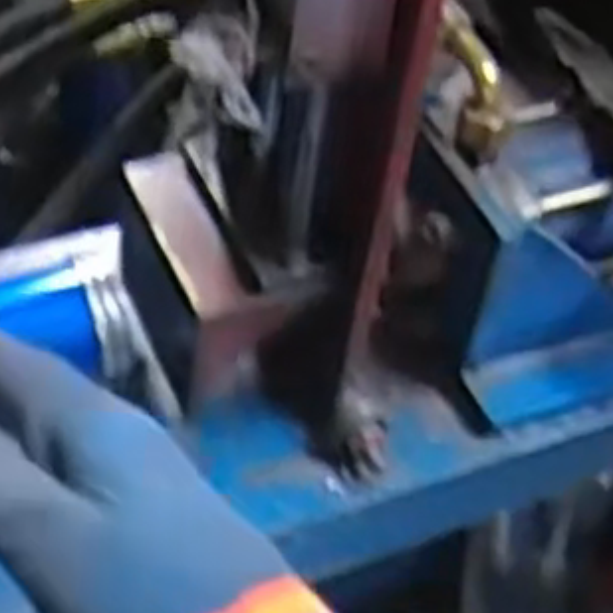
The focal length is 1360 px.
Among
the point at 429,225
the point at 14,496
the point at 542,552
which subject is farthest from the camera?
the point at 542,552

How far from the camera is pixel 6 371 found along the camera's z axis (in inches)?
16.51

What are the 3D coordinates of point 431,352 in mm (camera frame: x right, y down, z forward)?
(58, 21, 645)

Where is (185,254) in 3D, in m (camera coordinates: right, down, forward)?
(-0.051, -0.022, 0.573)

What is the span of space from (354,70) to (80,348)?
0.175 meters

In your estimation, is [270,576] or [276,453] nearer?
[270,576]

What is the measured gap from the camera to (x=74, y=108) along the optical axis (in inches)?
41.28

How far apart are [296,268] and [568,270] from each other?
149 millimetres

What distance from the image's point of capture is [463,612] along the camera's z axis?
100.0cm

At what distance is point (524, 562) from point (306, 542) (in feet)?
1.336

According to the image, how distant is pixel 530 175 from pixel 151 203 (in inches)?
7.16

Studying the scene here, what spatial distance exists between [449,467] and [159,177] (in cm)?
18.5

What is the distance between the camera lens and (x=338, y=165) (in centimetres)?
53.0

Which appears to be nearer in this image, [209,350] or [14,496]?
[14,496]

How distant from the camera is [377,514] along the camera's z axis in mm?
622

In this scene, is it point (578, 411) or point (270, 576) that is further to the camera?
point (578, 411)

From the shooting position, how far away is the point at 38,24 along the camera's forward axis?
2.674 ft

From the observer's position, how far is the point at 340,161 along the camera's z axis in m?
0.528

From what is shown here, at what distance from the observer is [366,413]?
0.618 meters

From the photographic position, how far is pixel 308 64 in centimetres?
47.7

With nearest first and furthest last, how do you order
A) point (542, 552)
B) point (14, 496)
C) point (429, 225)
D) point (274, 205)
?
point (14, 496)
point (274, 205)
point (429, 225)
point (542, 552)

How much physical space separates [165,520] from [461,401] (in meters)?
0.281

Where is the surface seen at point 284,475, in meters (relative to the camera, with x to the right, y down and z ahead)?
(-0.010, 0.075, 0.623)
